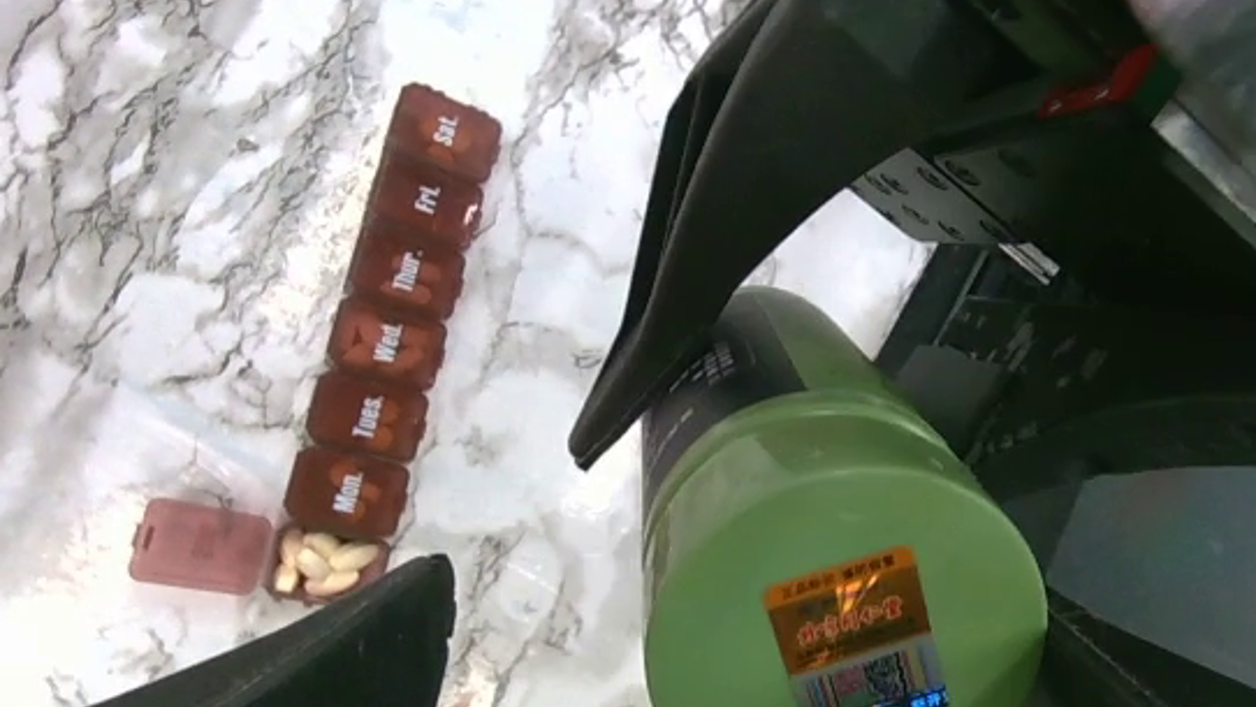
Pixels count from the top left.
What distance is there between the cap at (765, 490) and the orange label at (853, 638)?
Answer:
22 millimeters
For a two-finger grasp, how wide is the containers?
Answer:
24 millimeters
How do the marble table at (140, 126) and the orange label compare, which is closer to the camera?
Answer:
The orange label
